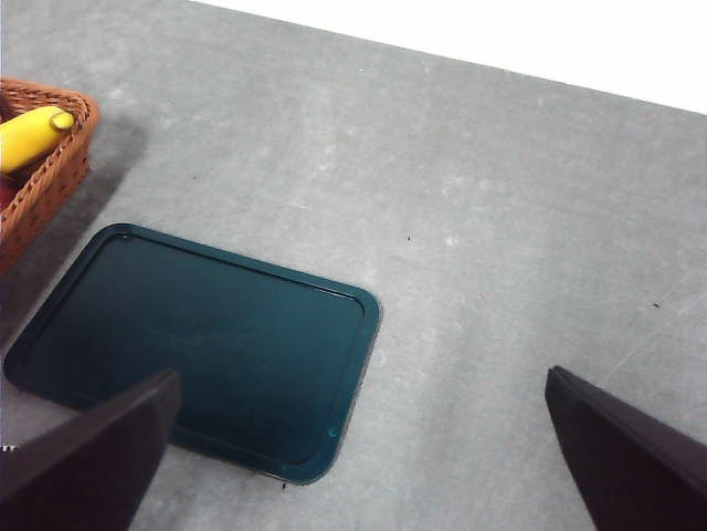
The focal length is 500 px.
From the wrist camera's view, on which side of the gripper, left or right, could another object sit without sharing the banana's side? right
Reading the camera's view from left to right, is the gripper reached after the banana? yes
